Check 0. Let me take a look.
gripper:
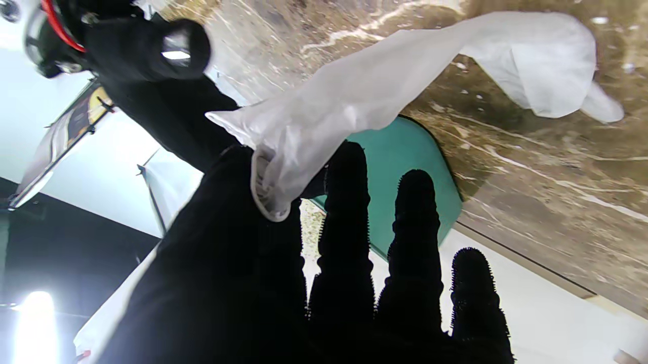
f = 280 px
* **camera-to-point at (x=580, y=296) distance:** 44.6cm
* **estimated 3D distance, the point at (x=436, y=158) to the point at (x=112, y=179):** 306.9cm
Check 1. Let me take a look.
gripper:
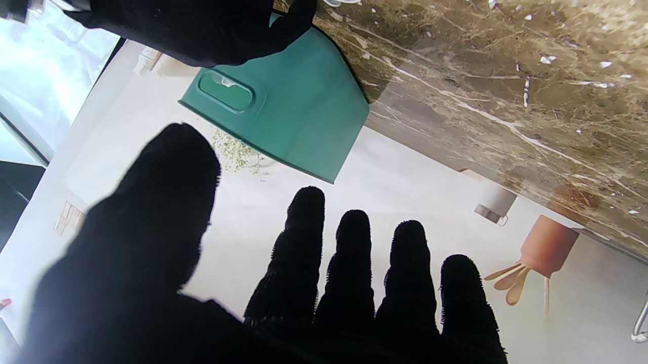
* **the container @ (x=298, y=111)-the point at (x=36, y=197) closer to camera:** The container @ (x=298, y=111)
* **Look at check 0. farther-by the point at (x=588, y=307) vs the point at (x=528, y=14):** 29.6cm
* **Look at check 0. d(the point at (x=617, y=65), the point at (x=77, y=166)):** 325.3cm
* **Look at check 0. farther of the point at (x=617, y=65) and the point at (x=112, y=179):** The point at (x=112, y=179)
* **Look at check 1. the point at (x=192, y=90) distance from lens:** 31.1cm
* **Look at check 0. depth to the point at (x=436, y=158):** 33.4cm
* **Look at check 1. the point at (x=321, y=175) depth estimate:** 41.9cm
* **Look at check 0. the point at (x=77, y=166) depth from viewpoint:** 239.1cm
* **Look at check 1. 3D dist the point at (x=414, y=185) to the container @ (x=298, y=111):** 38.8cm
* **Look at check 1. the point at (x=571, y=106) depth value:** 19.4cm
